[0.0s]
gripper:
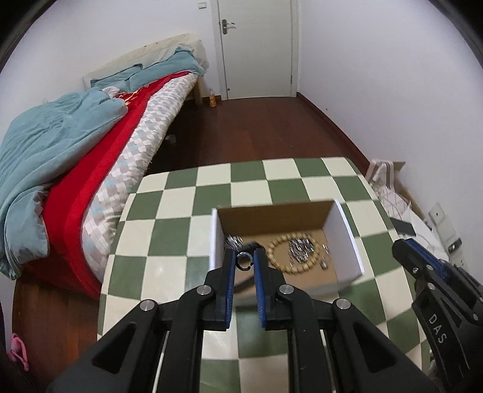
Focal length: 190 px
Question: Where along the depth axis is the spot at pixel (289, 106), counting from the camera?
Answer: ~1.75 m.

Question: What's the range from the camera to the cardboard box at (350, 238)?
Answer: ~0.20 m.

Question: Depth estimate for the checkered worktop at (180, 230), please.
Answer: ~0.31 m.

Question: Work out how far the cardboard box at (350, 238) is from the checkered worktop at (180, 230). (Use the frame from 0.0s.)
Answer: ~0.26 m.

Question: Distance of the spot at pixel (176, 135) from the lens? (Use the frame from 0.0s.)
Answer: ~1.43 m.

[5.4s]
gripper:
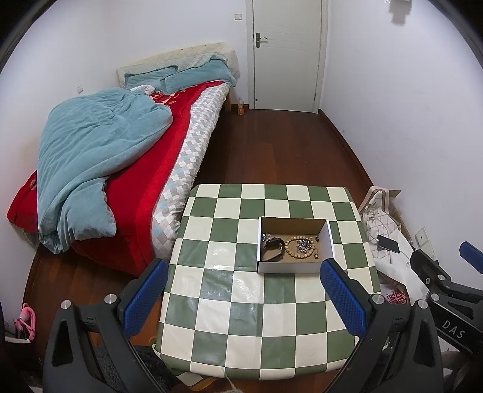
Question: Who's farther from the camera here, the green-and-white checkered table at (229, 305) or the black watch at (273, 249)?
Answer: The black watch.

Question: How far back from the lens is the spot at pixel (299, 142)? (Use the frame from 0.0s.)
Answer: ~1.26 m.

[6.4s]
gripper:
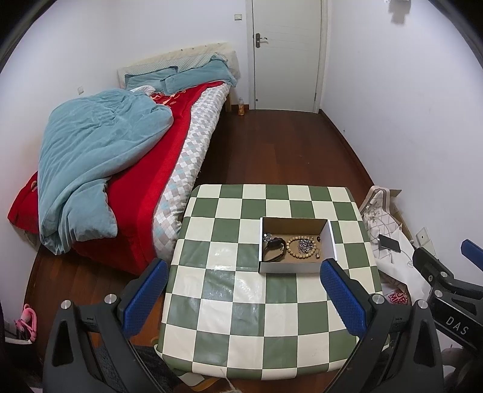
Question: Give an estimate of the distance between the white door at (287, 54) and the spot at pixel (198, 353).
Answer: ~2.45 m.

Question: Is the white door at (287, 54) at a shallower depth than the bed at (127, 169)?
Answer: No.

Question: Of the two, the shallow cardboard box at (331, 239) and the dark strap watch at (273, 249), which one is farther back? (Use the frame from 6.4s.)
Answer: The dark strap watch.

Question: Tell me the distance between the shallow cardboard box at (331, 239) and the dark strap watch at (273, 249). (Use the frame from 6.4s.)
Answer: ~0.15 m.

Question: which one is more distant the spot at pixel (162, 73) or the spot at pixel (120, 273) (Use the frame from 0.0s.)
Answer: The spot at pixel (162, 73).

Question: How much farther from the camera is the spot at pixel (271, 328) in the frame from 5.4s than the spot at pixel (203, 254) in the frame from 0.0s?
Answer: 0.06 m.

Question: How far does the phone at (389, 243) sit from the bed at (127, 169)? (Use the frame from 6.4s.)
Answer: ~1.21 m.

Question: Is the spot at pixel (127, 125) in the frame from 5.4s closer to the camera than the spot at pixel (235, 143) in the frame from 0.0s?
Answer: Yes.

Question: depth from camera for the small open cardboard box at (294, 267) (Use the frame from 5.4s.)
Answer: ~0.39 m.

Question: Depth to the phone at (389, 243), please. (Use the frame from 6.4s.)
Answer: ~0.68 m.

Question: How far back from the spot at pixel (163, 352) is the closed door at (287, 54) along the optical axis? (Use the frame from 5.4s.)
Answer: ~1.26 m.

